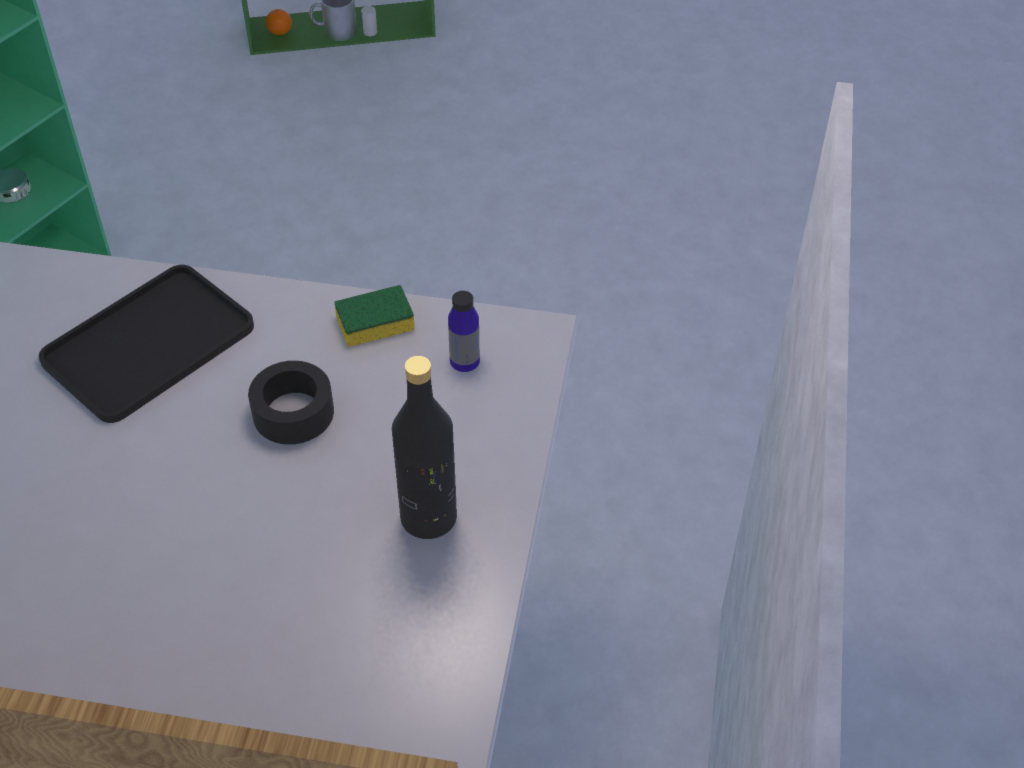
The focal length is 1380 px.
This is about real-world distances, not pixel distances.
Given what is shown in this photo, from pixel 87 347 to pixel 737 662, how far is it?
1.08m

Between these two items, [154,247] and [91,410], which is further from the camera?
[154,247]

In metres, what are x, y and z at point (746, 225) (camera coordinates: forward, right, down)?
(3.352, 0.569, -0.385)

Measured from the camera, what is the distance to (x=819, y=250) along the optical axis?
1.66 metres

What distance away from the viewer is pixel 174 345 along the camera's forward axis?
2.05 meters

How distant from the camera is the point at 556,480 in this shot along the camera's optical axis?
9.315 feet

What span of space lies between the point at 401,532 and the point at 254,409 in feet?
0.90

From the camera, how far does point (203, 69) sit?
3.76 meters

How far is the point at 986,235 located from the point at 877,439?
734 mm

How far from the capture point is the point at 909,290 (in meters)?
3.21

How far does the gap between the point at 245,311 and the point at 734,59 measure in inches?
84.33

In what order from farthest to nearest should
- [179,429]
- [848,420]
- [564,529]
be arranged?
1. [848,420]
2. [564,529]
3. [179,429]

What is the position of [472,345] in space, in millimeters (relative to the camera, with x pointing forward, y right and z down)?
(1981, -57, -55)

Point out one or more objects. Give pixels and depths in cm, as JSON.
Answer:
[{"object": "sponge", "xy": [374, 315], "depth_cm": 204.5}]

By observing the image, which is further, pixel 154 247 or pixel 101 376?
pixel 154 247

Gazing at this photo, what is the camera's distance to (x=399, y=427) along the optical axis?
168.5 centimetres

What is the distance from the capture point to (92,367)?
201.8cm

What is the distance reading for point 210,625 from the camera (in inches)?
68.36
